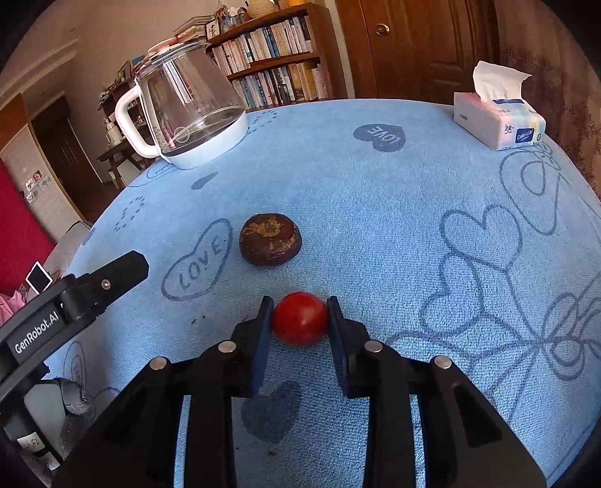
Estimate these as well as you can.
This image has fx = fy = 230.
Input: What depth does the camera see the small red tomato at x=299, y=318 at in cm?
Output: approx. 10.6 cm
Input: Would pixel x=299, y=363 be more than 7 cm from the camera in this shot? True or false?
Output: true
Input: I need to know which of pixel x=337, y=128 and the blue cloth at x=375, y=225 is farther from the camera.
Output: pixel x=337, y=128
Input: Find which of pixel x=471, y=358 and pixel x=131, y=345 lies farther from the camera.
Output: pixel x=131, y=345
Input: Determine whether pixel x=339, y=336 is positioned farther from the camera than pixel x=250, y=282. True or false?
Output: false
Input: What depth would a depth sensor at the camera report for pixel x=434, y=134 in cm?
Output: approx. 21.6 cm
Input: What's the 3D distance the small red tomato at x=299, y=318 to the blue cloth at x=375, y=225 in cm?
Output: approx. 8.7 cm
